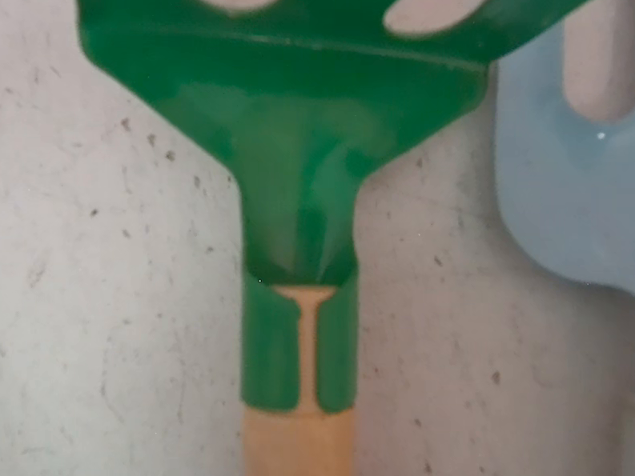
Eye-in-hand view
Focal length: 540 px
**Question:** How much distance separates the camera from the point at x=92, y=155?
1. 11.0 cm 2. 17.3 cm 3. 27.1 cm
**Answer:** 1. 11.0 cm

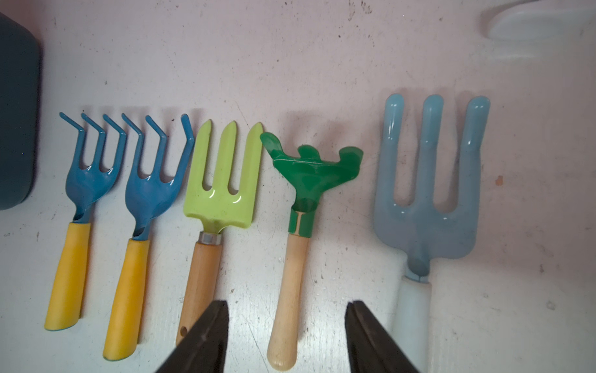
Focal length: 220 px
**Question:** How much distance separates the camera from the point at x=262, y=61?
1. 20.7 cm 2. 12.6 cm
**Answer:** 1. 20.7 cm

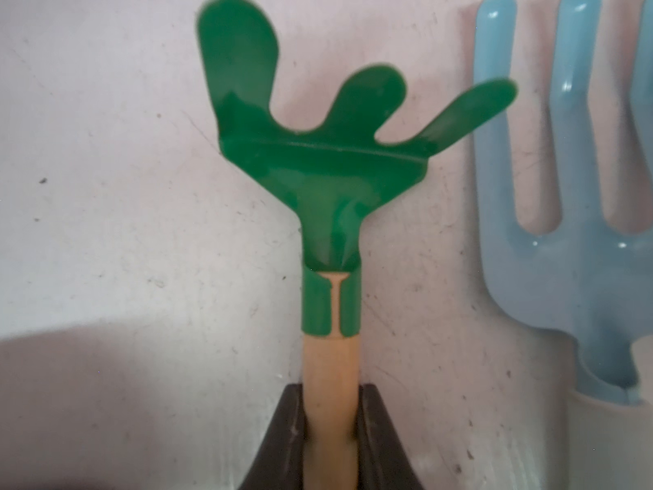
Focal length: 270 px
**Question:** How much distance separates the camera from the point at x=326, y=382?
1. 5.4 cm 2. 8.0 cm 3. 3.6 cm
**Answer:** 2. 8.0 cm

